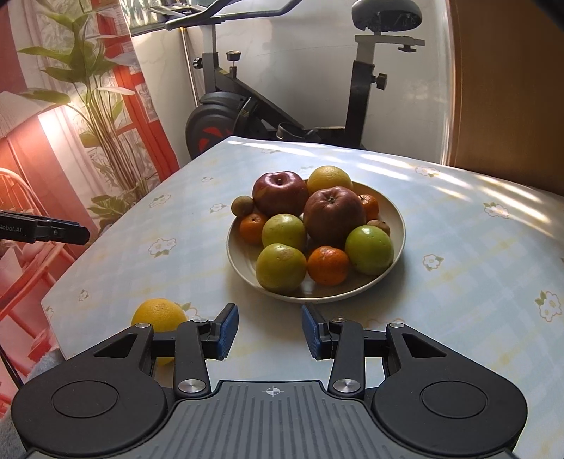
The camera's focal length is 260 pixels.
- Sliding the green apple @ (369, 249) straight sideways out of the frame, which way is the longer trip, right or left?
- left
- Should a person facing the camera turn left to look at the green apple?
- yes
